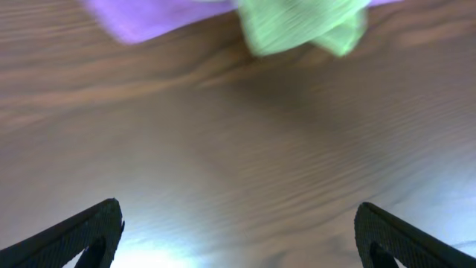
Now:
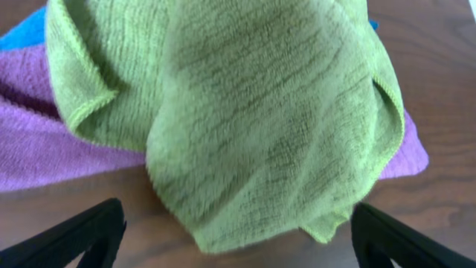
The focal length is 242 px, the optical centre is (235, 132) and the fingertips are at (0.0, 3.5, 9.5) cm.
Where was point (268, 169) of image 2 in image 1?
out of view
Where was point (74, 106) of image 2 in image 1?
out of view
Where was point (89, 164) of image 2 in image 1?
[181, 18]
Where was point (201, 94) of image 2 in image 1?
out of view
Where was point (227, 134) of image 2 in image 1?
out of view
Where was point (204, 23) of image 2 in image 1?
out of view
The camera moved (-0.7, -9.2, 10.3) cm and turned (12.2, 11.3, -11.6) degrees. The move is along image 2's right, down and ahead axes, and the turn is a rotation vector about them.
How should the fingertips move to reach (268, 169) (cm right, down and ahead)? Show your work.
Same point in image 1: out of view, so can't triangulate
Depth by eye ≈ 11.4 cm
Right of the camera = (x - centre x) * depth / focal length = (268 - 235) * 11.4 / 242 = 1.6 cm
Down from the camera = (y - centre y) * depth / focal length = (169 - 132) * 11.4 / 242 = 1.7 cm
From the fingertips = (right, down, depth) - fingertips = (1.6, 1.7, 11.4) - (0.0, 3.5, 9.5) = (1.6, -1.8, 1.9) cm
If I closed now, would that point be between the fingertips? no
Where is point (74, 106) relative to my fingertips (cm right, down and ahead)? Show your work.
Same point in image 1: out of view, so can't triangulate
Depth by eye ≈ 10.1 cm
Right of the camera = (x - centre x) * depth / focal length = (74 - 235) * 10.1 / 242 = -6.7 cm
Down from the camera = (y - centre y) * depth / focal length = (106 - 132) * 10.1 / 242 = -1.1 cm
From the fingertips = (right, down, depth) - fingertips = (-6.7, -1.1, 10.1) - (0.0, 3.5, 9.5) = (-6.7, -4.6, 0.6) cm
If I closed now, would that point be between the fingertips? no
